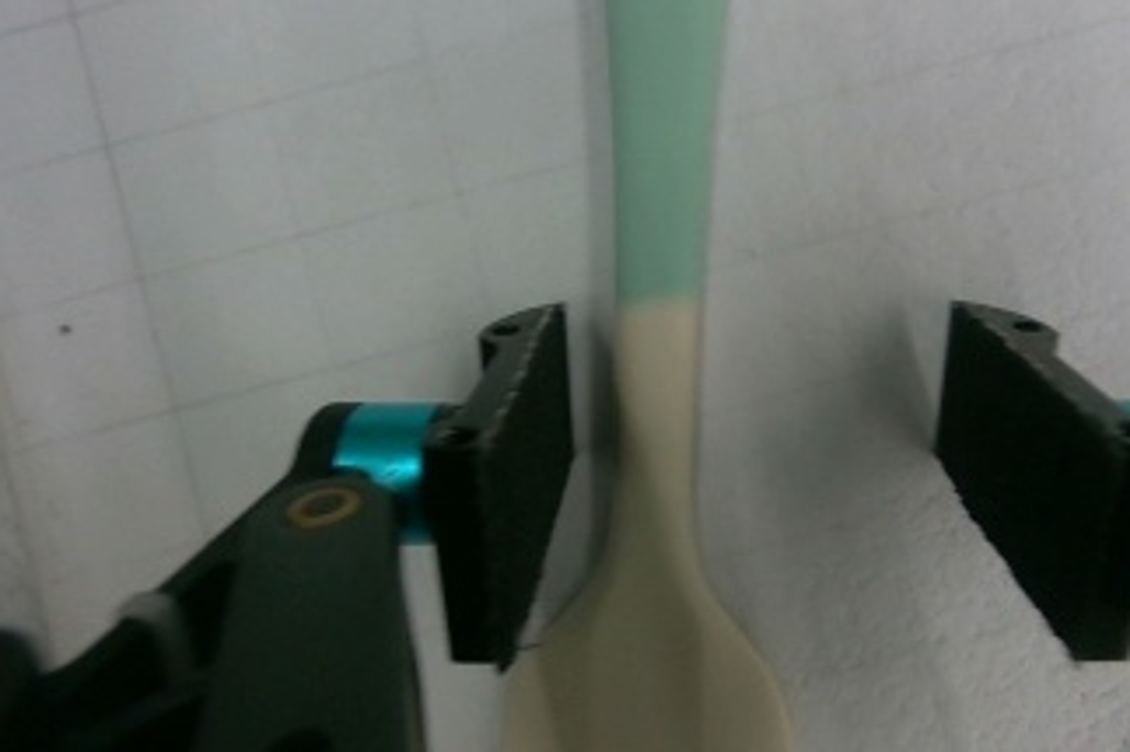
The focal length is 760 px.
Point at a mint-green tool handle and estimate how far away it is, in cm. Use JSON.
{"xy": [655, 1], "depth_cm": 10.6}
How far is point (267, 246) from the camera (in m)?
0.11
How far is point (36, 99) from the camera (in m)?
0.11
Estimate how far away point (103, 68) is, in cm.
10.8
